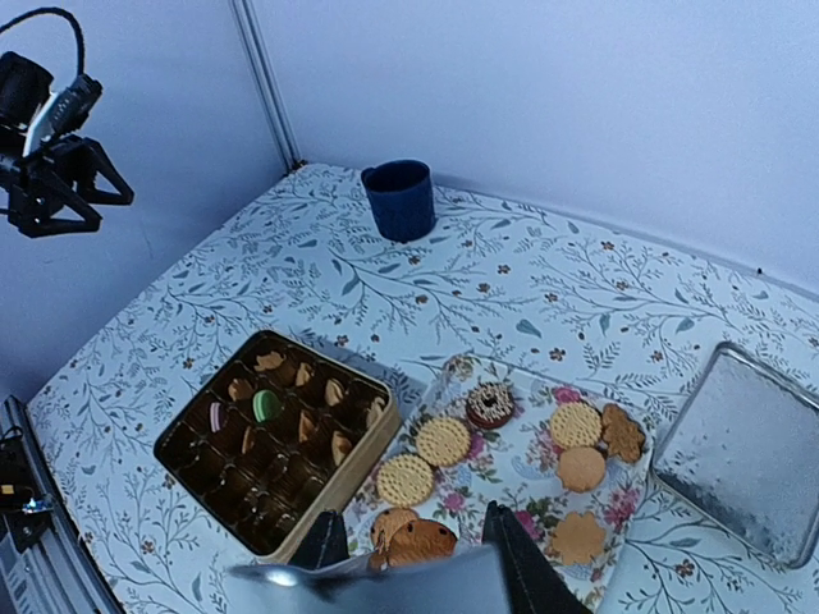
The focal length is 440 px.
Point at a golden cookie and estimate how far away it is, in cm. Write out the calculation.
Location: (444, 440)
Opposite edges: (416, 441), (470, 441)
Apparent size = 470 - 416 = 54 px
Physical size ≈ 4.7 cm
Depth = focal length × physical size / apparent size = 440 × 4.7 / 54 = 38.3 cm
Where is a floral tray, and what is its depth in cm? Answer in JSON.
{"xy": [509, 466], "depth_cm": 34.8}
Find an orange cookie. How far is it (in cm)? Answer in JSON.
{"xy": [579, 536], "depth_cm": 28.2}
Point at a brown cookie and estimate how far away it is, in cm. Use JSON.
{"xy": [581, 467], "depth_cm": 32.1}
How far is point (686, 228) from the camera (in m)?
0.499
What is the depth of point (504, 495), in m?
0.330
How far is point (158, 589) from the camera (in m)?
0.300
